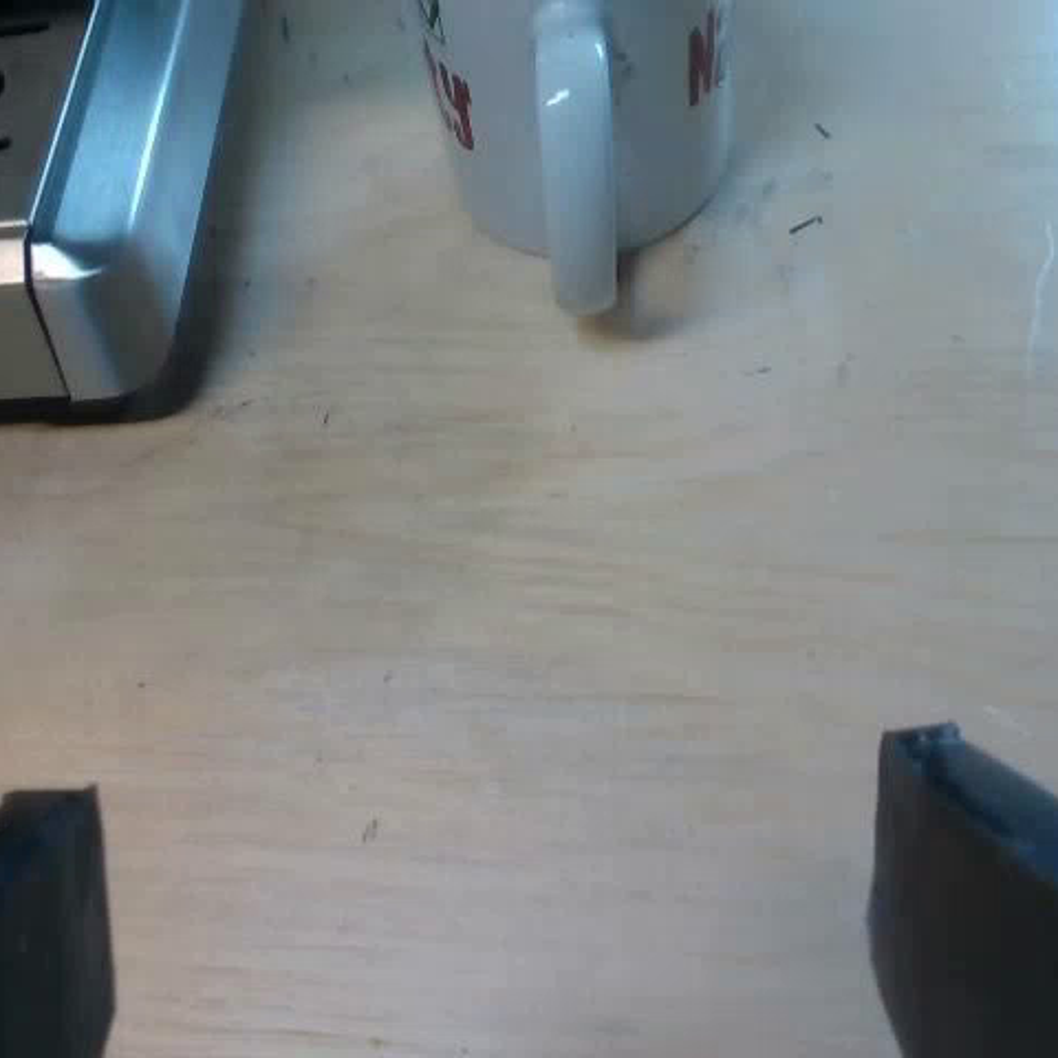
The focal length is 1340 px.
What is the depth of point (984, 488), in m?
0.318
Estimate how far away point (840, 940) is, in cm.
26.8
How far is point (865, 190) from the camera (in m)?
0.374
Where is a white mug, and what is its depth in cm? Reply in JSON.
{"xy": [585, 109], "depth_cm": 30.2}
